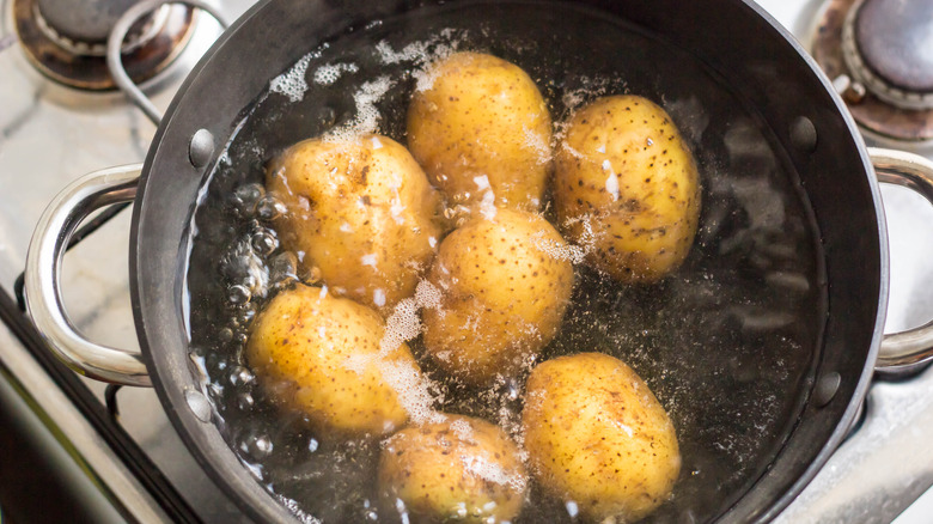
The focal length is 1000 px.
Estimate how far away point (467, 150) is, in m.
0.392
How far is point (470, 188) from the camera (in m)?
0.396
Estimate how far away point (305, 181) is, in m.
0.383
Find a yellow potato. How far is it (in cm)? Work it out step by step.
Position in the image: (628, 189)
Opposite edges: (607, 98), (650, 280)
Span in the image = sqrt((650 - 607)^2 + (280 - 98)^2) = 187 px
Actual span ≈ 7.2 cm
Distance from the camera = focal length * actual span / span in the image = 1000 * 7.2 / 187 = 38.5 cm
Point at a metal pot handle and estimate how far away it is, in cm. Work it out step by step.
Position in the image: (52, 279)
Opposite edges: (75, 181), (80, 372)
Span in the image = sqrt((80 - 75)^2 + (372 - 181)^2) = 191 px
Actual span ≈ 6.4 cm
Distance from the camera = focal length * actual span / span in the image = 1000 * 6.4 / 191 = 33.5 cm
